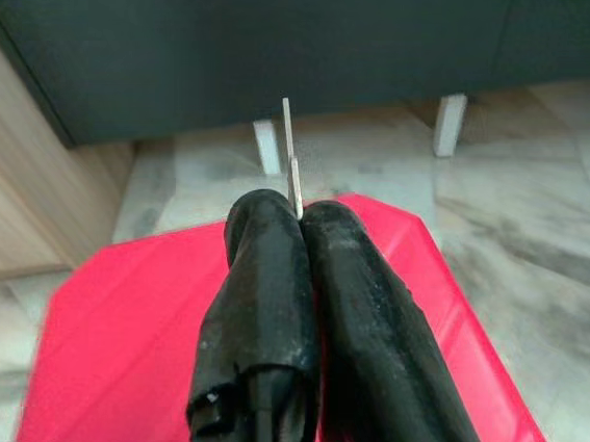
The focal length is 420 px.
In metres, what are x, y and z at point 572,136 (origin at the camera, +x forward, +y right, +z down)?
(0.975, 0.642, -0.195)

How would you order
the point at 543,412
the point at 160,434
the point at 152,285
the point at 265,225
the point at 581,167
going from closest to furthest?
1. the point at 265,225
2. the point at 160,434
3. the point at 152,285
4. the point at 543,412
5. the point at 581,167

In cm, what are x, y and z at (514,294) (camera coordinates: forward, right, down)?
(73.4, 38.1, 12.9)

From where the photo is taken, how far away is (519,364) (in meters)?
0.654

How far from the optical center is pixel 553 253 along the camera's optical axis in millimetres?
782

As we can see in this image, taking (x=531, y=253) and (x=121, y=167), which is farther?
(x=121, y=167)

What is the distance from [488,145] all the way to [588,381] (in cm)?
54.8

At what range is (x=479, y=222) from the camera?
84.3cm

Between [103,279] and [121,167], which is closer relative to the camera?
[103,279]

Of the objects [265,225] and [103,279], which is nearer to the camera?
[265,225]

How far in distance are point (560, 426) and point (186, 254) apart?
1.977ft

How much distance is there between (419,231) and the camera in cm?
28.8

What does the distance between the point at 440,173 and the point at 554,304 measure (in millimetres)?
354

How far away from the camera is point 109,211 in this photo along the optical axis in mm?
913

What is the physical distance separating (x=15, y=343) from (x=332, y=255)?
35.60 inches

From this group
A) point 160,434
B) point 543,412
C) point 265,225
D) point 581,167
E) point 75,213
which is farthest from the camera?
point 581,167

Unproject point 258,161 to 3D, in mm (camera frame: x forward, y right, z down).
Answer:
(1044, -91, -147)

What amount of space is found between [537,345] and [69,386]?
0.681m

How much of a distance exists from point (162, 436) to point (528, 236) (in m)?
0.795

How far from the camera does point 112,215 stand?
3.041 feet

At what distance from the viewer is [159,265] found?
0.285m

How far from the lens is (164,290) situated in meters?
0.269

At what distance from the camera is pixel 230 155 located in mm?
1072
